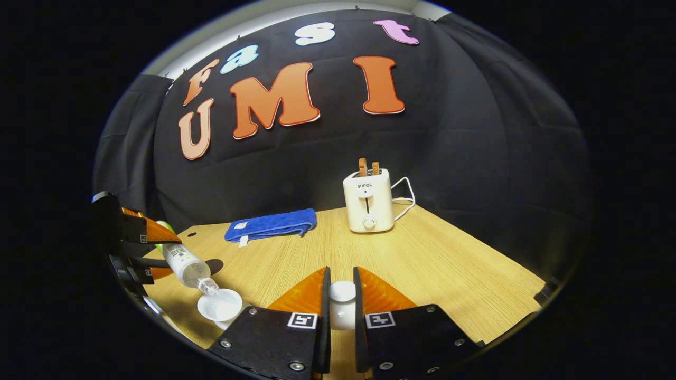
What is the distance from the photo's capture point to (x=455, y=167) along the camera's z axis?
51.3cm

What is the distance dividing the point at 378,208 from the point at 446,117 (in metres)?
0.48

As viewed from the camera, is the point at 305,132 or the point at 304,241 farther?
the point at 305,132

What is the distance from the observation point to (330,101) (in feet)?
1.83

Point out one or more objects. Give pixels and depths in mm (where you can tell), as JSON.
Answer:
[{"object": "cream toaster", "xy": [367, 203], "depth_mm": 424}, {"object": "folded blue towel", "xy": [270, 224], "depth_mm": 592}, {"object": "white teacup lid", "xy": [341, 293]}, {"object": "wooden table", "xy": [433, 264], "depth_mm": 254}]

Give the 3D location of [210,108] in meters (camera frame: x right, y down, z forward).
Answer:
(-0.634, -0.485, 0.557)

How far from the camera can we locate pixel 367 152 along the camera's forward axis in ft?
2.04

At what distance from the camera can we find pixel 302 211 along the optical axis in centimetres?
67.5

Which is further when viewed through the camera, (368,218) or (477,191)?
(477,191)

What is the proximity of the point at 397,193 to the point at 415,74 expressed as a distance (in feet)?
1.91

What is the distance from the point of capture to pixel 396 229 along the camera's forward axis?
43.5 centimetres

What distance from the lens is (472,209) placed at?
1.635 ft

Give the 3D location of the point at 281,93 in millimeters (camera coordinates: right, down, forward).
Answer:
(-235, -469, 550)

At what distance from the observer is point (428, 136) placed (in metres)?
0.56

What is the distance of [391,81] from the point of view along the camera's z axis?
1.625 feet

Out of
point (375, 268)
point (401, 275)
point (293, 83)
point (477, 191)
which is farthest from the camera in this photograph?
point (293, 83)

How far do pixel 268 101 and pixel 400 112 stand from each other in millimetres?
534

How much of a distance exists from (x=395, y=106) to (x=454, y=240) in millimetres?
545
